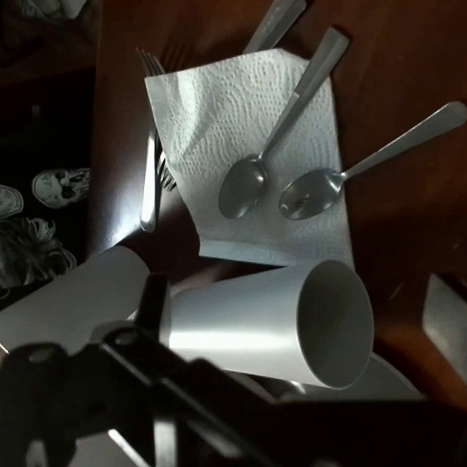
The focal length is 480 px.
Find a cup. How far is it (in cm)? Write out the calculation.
Pixel: (278, 323)
Endpoints: (259, 375), (277, 269)
Span in pixels = sqrt((277 - 259)^2 + (375 - 269)^2) = 108 px
Real span: about 7.7 cm
Depth = focal length * real span / span in pixels = 480 * 7.7 / 108 = 34.2 cm
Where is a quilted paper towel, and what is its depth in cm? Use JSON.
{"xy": [218, 101], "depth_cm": 34.3}
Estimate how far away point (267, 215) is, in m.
0.374
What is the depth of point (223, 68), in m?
0.326
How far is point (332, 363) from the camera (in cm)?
34.5
